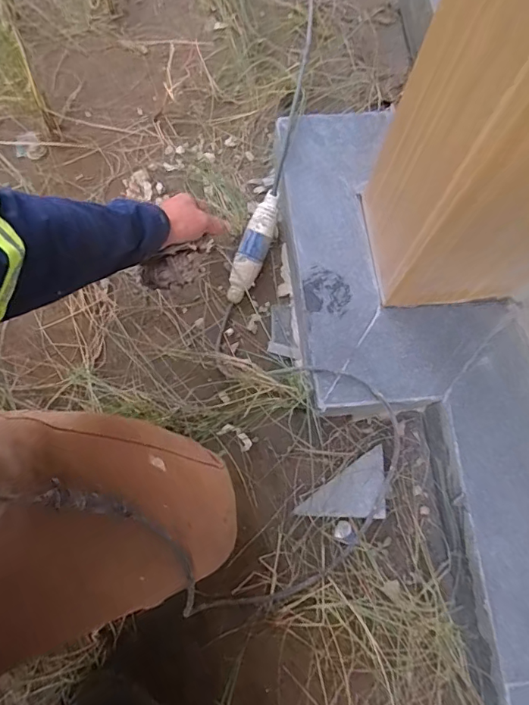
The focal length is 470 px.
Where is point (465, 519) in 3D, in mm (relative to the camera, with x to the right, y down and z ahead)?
(272, 225, 633)

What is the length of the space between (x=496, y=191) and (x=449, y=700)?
65.6 cm

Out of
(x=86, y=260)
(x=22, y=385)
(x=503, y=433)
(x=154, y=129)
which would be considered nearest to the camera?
(x=86, y=260)

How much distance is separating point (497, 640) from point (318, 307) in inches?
19.29

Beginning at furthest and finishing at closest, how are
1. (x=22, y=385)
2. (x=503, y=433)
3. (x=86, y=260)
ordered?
(x=22, y=385)
(x=503, y=433)
(x=86, y=260)

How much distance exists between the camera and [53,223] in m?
0.398

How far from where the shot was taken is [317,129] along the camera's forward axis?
0.788 meters

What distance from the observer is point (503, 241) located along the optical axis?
1.851 feet

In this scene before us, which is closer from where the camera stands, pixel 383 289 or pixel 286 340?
pixel 383 289

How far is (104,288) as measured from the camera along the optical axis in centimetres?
79.6

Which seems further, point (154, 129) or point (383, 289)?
point (154, 129)

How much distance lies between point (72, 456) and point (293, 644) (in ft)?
1.442

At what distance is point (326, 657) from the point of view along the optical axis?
663 millimetres

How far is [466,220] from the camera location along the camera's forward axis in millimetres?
502

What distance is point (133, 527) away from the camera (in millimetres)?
445

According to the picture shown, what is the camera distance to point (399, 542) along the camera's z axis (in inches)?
27.92

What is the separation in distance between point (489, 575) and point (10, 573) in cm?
55.9

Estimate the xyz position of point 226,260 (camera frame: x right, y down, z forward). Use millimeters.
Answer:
(-69, -167, 839)

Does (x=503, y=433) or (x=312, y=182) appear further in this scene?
(x=312, y=182)

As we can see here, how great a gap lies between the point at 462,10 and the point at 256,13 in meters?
0.739

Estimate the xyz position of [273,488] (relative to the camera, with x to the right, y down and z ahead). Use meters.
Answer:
(0.015, 0.211, 0.725)

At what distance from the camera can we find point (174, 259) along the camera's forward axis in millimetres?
601

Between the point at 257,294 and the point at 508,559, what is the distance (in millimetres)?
550
